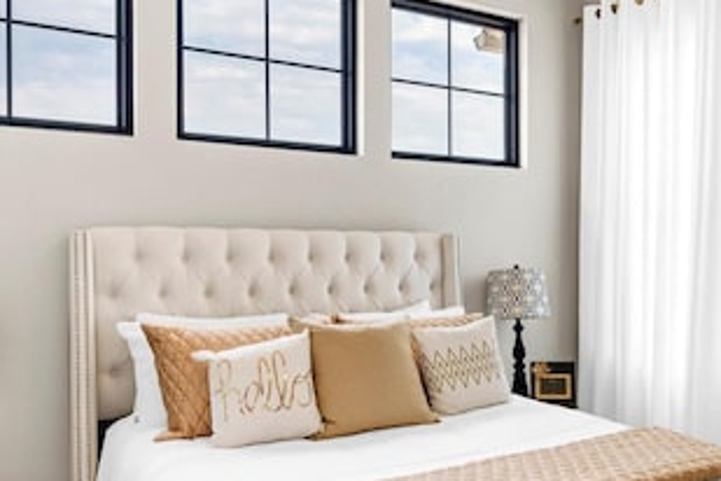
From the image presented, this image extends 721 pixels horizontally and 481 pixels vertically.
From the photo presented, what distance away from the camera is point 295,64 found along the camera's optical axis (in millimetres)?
3672

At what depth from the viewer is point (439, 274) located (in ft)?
12.2

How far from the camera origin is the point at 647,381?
367 centimetres

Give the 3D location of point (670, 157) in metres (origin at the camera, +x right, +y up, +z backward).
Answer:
(1.51, 0.40, -3.58)

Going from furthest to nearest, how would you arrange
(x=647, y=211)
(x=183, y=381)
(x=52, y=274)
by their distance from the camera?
(x=647, y=211) > (x=52, y=274) > (x=183, y=381)

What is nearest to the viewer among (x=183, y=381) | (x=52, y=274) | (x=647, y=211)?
(x=183, y=381)

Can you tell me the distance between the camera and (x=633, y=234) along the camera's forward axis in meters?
3.80

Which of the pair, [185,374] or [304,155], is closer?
[185,374]

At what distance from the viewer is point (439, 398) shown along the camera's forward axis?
281 centimetres

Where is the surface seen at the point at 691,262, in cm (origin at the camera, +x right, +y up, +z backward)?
(156, -10, -344)

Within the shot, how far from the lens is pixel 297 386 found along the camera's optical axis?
8.36 feet

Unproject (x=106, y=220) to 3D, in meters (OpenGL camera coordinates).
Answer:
(-0.96, 0.07, -3.21)

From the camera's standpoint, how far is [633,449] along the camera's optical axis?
6.72ft

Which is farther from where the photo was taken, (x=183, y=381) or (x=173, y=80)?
(x=173, y=80)

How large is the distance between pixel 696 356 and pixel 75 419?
2.59 meters

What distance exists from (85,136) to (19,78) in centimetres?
31

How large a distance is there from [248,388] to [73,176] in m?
1.21

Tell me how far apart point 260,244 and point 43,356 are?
2.94 feet

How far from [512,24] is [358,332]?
2.28 meters

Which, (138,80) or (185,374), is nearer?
(185,374)

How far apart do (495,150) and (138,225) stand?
75.7 inches

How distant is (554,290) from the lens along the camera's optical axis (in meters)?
4.25

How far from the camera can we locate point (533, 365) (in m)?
3.93
